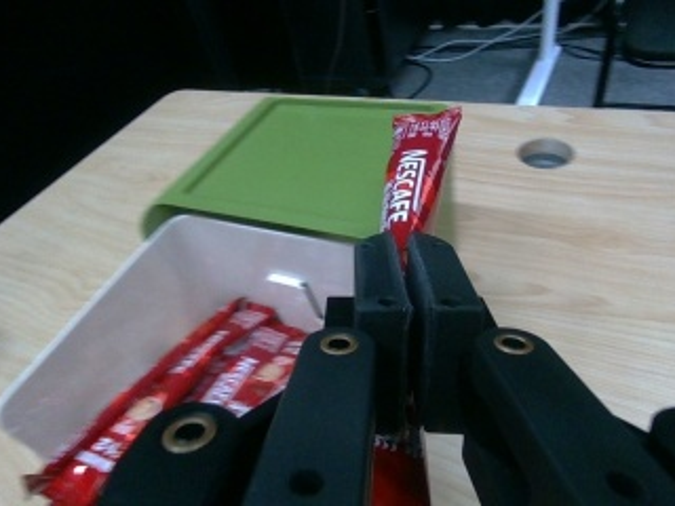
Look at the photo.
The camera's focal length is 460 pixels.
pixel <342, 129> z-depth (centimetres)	28.2
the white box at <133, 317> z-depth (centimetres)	25.5
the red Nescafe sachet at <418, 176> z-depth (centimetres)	14.4
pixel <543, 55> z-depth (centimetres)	172.7
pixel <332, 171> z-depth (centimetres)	25.2
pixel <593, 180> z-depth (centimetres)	38.6
